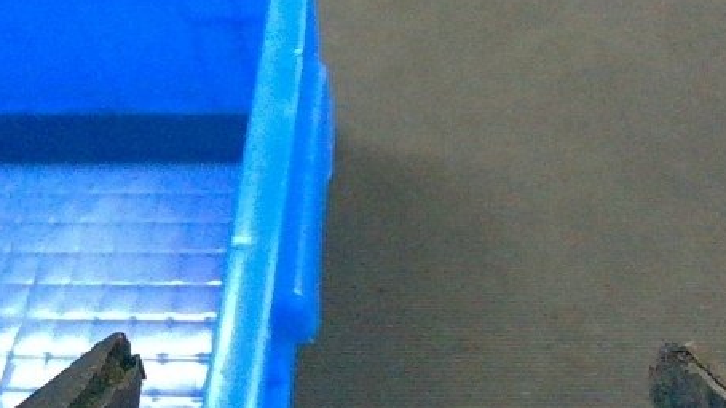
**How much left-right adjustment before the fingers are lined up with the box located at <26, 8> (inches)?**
7.4 in to the left.

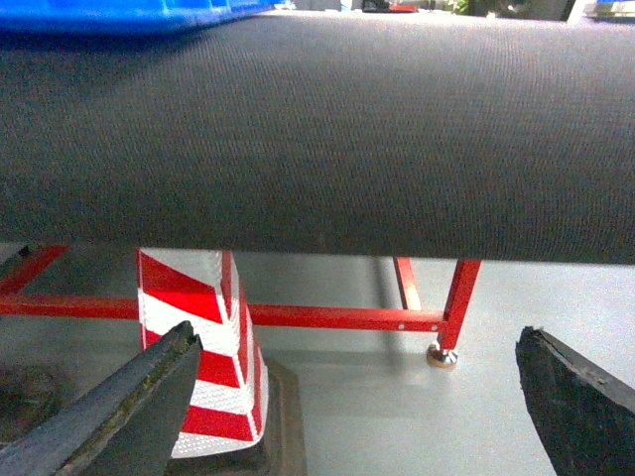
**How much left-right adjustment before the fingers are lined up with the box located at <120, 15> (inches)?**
2.9 in to the left.

